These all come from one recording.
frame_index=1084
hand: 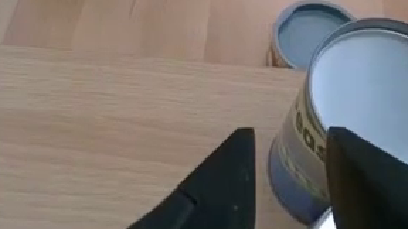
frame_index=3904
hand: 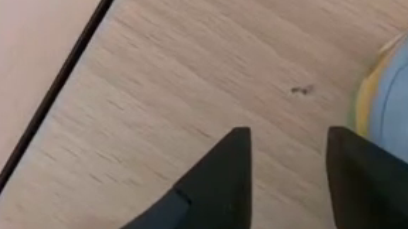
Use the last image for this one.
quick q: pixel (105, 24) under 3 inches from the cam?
no
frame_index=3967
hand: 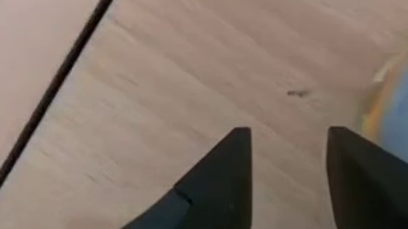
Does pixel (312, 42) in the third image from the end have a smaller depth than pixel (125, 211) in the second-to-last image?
no
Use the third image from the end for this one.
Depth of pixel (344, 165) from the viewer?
3.5 inches
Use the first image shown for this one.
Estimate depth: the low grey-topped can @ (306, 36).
12.3 inches
